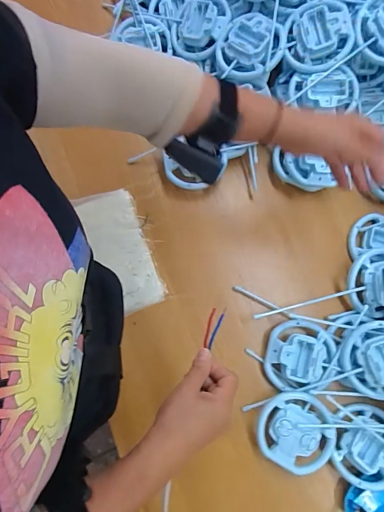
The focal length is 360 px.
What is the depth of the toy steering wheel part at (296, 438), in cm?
49.2
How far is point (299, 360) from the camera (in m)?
0.498
